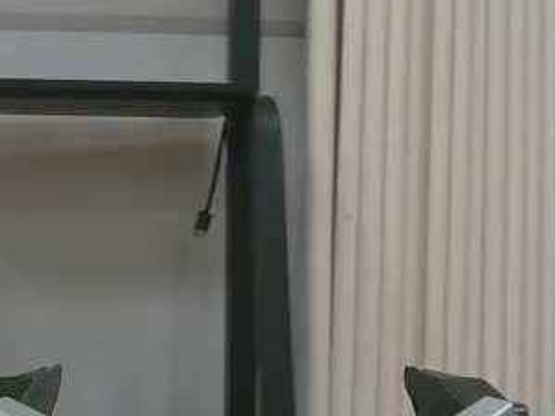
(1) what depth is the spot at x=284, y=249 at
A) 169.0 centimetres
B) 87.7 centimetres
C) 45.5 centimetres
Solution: B) 87.7 centimetres
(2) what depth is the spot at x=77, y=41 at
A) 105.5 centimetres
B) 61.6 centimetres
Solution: A) 105.5 centimetres
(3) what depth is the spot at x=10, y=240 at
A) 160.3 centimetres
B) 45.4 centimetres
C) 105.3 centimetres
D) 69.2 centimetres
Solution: C) 105.3 centimetres
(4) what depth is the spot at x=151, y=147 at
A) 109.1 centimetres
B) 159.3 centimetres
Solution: A) 109.1 centimetres
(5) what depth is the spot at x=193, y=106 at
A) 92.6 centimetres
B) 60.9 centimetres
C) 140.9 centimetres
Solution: A) 92.6 centimetres
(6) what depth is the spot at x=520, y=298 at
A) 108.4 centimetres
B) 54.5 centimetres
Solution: A) 108.4 centimetres
